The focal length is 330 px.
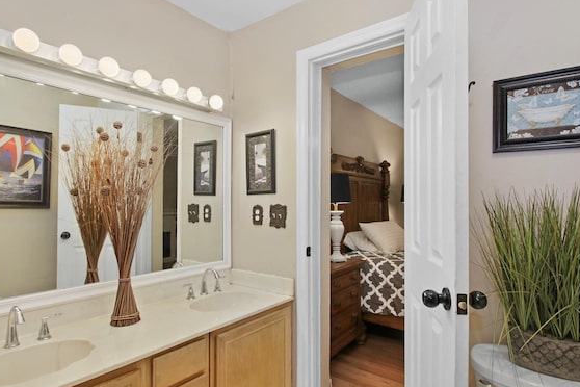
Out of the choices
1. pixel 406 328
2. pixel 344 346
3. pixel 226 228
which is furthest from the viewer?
pixel 344 346

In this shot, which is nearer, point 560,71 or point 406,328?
point 560,71

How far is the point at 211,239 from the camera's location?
7.26ft

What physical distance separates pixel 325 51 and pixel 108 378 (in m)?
1.83

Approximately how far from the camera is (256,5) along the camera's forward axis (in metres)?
2.02

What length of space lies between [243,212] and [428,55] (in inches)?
58.6

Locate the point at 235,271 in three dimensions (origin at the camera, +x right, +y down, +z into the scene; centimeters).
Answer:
(-38, 54, 229)

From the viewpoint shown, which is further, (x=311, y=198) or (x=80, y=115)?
(x=311, y=198)

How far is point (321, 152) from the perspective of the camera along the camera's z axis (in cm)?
213

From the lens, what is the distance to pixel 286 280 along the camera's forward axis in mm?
2032

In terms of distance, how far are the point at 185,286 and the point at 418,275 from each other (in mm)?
1363

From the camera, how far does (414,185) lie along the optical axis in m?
1.45

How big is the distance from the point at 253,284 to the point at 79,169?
123 centimetres

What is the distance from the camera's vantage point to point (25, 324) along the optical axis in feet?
4.53

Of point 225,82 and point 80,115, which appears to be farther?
point 225,82

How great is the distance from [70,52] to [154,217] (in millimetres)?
913

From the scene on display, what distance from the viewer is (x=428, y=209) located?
1.26m

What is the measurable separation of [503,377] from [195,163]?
1864mm

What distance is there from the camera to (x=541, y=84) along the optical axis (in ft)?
4.01

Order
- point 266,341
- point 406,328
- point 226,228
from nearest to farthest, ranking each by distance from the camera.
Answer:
point 406,328
point 266,341
point 226,228

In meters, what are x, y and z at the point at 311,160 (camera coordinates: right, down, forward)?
(0.13, -0.20, 2.00)

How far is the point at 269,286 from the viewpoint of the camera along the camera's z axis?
2109 millimetres

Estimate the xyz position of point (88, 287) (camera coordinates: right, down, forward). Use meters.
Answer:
(-0.97, 0.45, 1.58)
